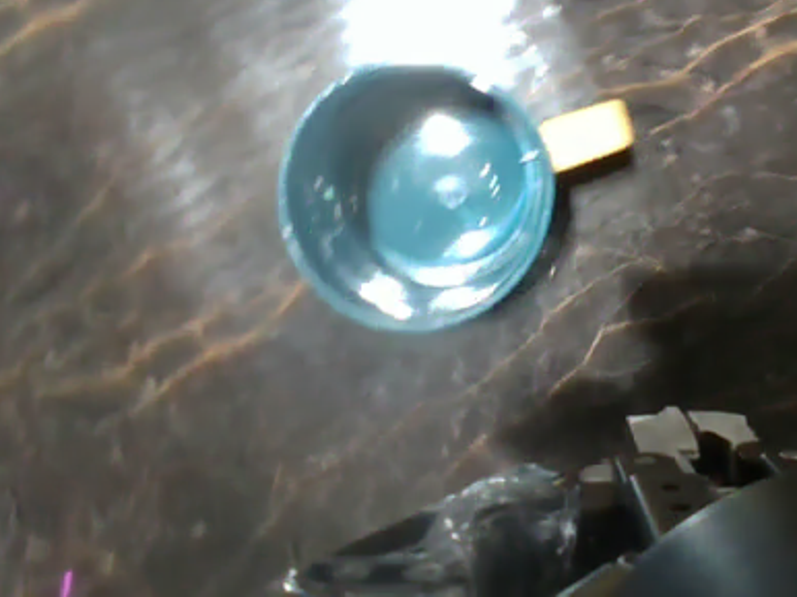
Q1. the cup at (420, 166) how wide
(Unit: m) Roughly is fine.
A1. 0.10 metres

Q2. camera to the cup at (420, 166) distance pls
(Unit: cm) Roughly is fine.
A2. 37 centimetres

